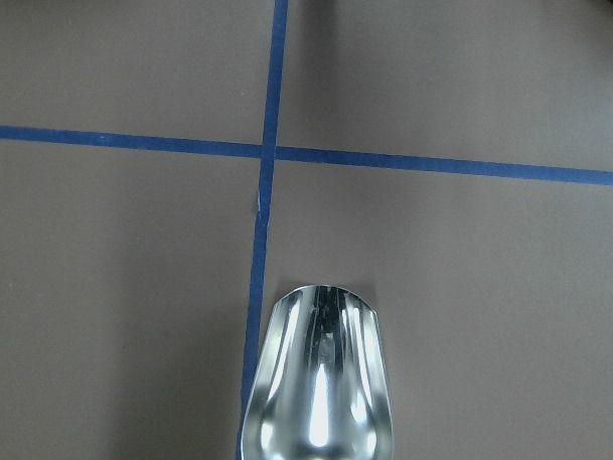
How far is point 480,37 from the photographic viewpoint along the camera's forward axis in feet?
1.12

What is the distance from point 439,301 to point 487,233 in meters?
0.06

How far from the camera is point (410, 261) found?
339 mm

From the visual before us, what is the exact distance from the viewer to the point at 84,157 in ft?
1.13

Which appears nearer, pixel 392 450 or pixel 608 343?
pixel 392 450

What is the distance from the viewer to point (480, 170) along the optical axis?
0.34 metres

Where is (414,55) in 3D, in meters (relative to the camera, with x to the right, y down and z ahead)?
(0.080, -0.129, 0.342)

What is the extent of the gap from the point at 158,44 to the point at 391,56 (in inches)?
6.80

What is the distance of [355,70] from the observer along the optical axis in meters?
0.34

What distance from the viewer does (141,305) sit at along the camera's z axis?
1.116 ft

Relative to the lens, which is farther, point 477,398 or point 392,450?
point 477,398

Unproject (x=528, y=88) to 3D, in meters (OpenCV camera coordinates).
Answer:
(0.164, -0.105, 0.341)

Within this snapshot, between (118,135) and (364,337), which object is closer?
(364,337)

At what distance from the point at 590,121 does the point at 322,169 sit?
200mm

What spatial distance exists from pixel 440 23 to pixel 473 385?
266mm

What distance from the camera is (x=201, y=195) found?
34.2cm

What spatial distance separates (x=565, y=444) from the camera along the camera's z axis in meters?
0.33

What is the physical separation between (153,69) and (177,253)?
137 mm

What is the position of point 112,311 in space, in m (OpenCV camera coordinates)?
(-0.142, 0.059, 0.340)

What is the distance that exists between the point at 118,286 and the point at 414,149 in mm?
239

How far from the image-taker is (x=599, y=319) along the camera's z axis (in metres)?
0.34
